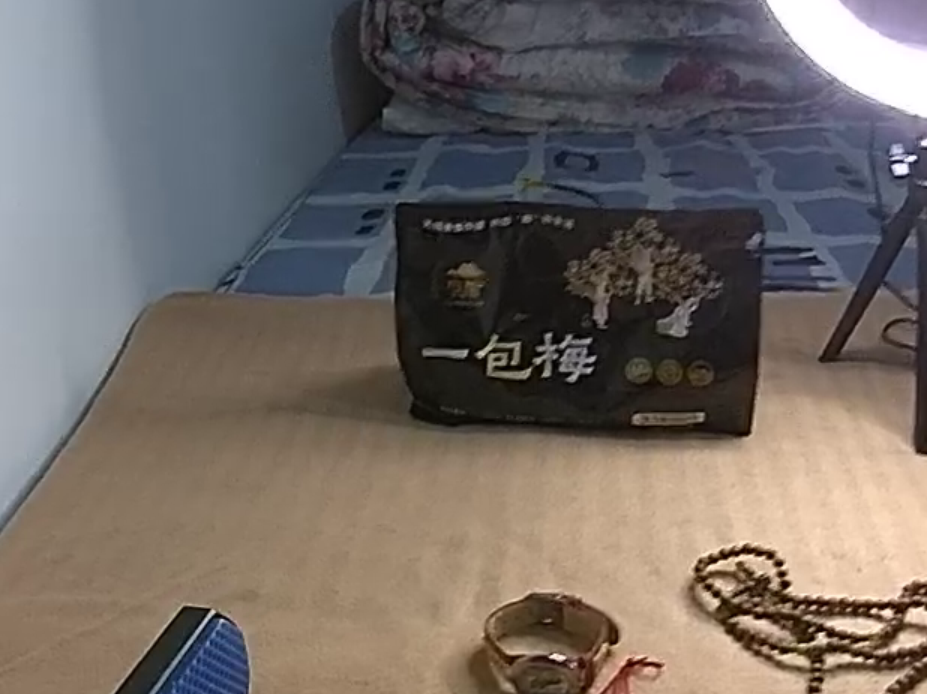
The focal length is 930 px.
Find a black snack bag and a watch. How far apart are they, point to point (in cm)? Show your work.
Black snack bag: pixel (585, 338), depth ≈ 59.5 cm
Watch: pixel (543, 652), depth ≈ 43.4 cm
Difference in the image plane ≈ 15.9 cm
Depth difference = 59.5 - 43.4 = 16.1 cm
Distance = sqrt(difference in the image plane^2 + depth difference^2) = sqrt(15.9^2 + 16.1^2) = 22.6 cm
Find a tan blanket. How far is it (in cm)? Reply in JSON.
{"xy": [323, 562], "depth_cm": 49.2}
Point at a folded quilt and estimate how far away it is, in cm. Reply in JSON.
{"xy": [578, 38], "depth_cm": 127.7}
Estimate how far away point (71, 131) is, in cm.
59.2
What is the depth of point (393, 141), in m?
1.297
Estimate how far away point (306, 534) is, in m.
0.514
